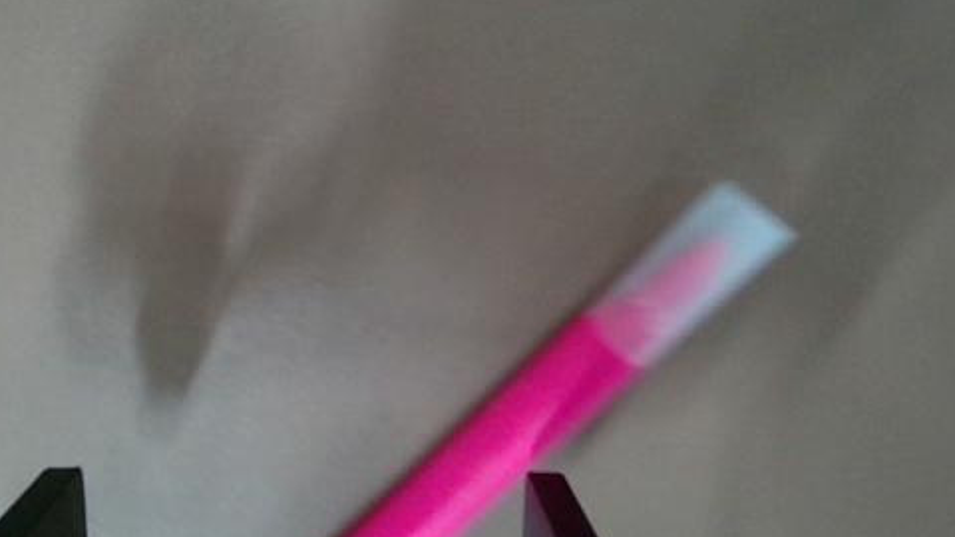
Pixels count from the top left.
Left/right offset of the magenta pen seen at column 727, row 235 with respect to the end effector? Reply in plain English.
The left/right gap between the gripper fingers and the magenta pen seen at column 727, row 235 measures 79 millimeters right.
To point my fingers straight at the magenta pen seen at column 727, row 235, up or down in my image? Reply in plain English.
In the camera picture, the jaws need to travel toward the magenta pen seen at column 727, row 235 by going up.
